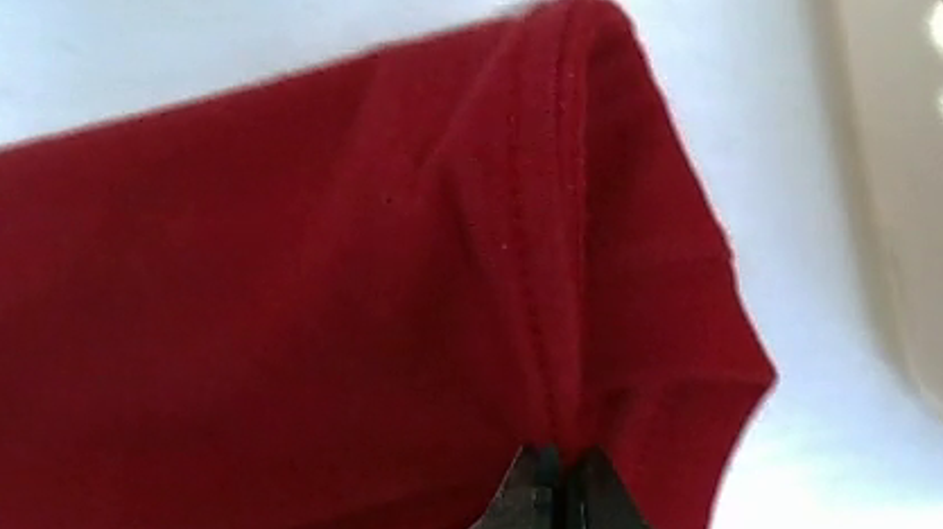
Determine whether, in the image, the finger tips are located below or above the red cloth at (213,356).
below
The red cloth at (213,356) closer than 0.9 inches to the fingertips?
nope
